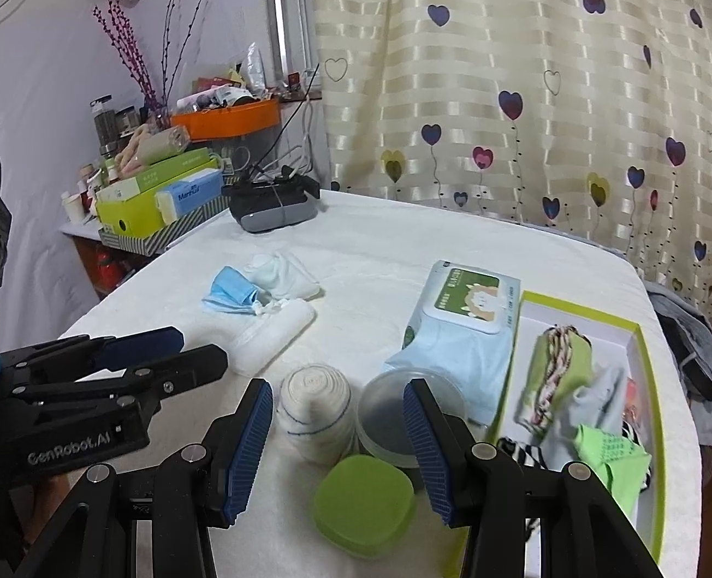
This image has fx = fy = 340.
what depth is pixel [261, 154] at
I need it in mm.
850 mm.

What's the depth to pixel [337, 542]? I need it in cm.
14.2 cm.

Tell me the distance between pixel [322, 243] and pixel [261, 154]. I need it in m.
0.519 m.

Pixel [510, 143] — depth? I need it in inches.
24.8 in.

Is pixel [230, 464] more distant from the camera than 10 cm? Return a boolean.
False

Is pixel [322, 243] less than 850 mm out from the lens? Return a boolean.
True

